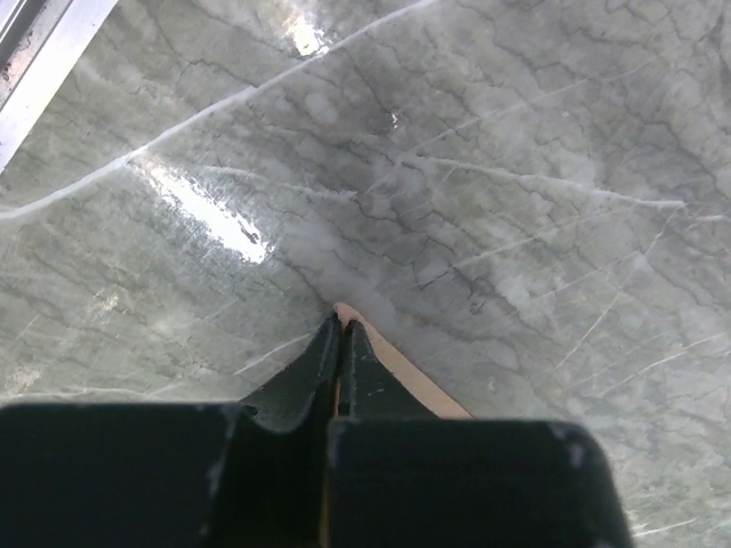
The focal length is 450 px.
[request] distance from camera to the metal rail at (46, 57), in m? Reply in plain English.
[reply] The z-distance from the camera to the metal rail at (46, 57) is 0.120 m.
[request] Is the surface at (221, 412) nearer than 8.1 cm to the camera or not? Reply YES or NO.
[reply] YES
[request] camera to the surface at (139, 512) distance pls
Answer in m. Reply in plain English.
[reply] From the viewpoint of this photo, the surface at (139, 512) is 0.029 m away.
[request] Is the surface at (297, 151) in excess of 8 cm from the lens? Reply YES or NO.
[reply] YES
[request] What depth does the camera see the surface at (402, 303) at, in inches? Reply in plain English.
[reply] The z-distance from the camera to the surface at (402, 303) is 5.9 in.
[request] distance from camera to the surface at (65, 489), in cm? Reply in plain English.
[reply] In camera coordinates, the surface at (65, 489) has a depth of 3.0 cm.
